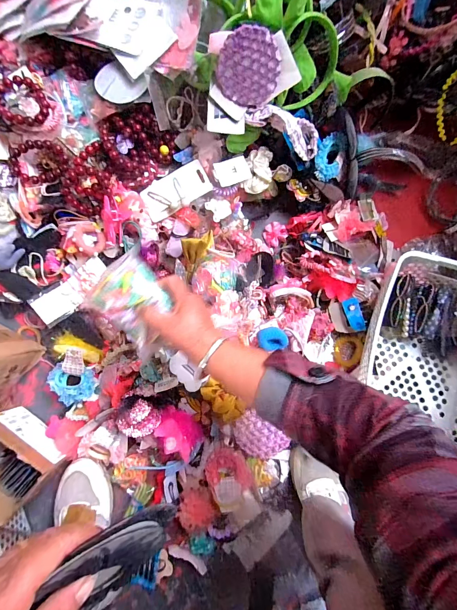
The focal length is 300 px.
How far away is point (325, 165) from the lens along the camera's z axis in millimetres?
583

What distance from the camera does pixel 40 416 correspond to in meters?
0.586

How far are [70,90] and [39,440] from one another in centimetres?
61.2

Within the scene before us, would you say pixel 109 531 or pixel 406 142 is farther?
pixel 406 142

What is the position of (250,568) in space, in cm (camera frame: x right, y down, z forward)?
(4.1, 48.9, 56.0)

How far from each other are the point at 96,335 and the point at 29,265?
17.5 centimetres

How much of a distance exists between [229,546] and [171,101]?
0.827 metres

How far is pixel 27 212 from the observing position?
21.23 inches

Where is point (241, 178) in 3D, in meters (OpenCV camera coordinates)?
(0.025, -0.237, 0.568)

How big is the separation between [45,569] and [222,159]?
22.66 inches

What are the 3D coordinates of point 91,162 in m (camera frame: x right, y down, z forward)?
(-0.243, -0.252, 0.533)

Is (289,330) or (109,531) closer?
(109,531)

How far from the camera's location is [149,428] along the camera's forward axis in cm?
49.9

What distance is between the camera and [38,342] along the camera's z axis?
0.577 m

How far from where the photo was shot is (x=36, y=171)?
53.3 cm

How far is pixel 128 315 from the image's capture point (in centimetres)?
39.3

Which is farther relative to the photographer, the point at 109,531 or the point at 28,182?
the point at 28,182

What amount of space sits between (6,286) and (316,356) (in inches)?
23.35

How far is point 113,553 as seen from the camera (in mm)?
185

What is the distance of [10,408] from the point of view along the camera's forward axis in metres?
0.561

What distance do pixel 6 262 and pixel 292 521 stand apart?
70.5 cm

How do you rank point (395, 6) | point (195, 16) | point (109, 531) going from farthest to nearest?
point (395, 6)
point (195, 16)
point (109, 531)

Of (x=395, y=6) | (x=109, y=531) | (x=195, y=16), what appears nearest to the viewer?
(x=109, y=531)
